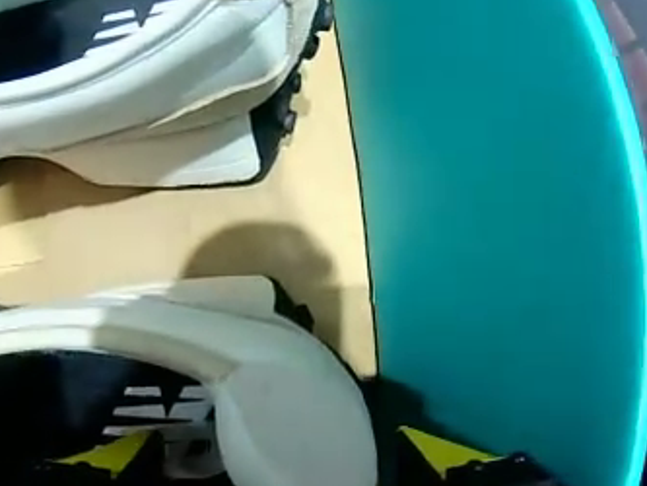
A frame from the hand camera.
<question>how far away is pixel (484, 2) from the camera in this shot
[a] 0.039m
[b] 0.085m</question>
<answer>[b]</answer>
<question>the depth at pixel (465, 418)?
[a] 0.222m
[b] 0.114m</question>
<answer>[b]</answer>
<question>Which lies at a shorter distance from the camera: pixel (430, 82) or pixel (554, 345)?
[a] pixel (430, 82)
[b] pixel (554, 345)</question>
<answer>[b]</answer>
<question>camera to pixel (579, 41) distance pls
[a] 0.062m
[b] 0.037m</question>
<answer>[a]</answer>
